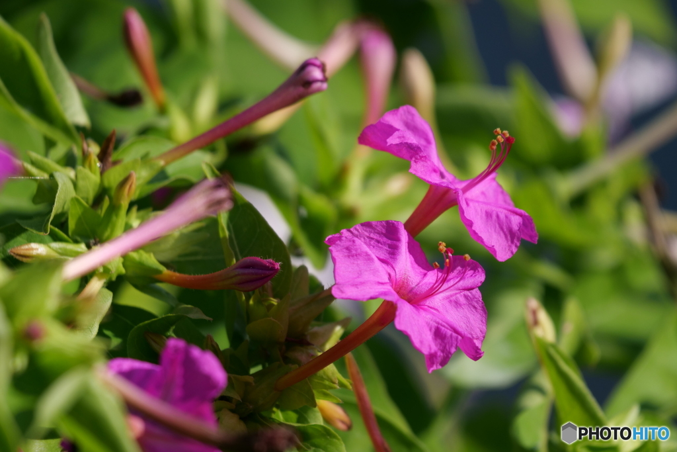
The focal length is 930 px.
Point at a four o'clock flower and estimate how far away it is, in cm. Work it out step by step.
Location: (405, 296)
Endpoints: (336, 282), (484, 310)
Span in pixels = √((484 - 336)² + (310 - 282)²) = 151 px
Actual span ≈ 2.6 cm
Depth = focal length × actual span / span in pixels = 930 × 2.6 / 151 = 16.0 cm
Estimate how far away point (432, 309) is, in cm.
16.0
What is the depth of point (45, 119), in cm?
18.6
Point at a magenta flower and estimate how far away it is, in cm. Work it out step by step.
Location: (449, 189)
Endpoints: (379, 121), (535, 242)
Span in pixels = √((535 - 379)² + (242 - 121)²) = 197 px
Actual span ≈ 3.7 cm
Depth = focal length × actual span / span in pixels = 930 × 3.7 / 197 = 17.5 cm
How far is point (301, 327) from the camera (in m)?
0.17
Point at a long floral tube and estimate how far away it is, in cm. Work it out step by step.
Location: (264, 107)
Endpoints: (162, 161), (324, 71)
Span in pixels = √((324 - 162)² + (161 - 71)²) = 185 px
Actual span ≈ 3.6 cm
Depth = focal length × actual span / span in pixels = 930 × 3.6 / 185 = 18.1 cm
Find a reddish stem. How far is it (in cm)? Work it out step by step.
Location: (341, 345)
Endpoints: (276, 390), (395, 309)
Span in pixels = √((395 - 276)² + (390 - 309)²) = 144 px
Actual span ≈ 2.5 cm
Depth = focal length × actual span / span in pixels = 930 × 2.5 / 144 = 16.1 cm
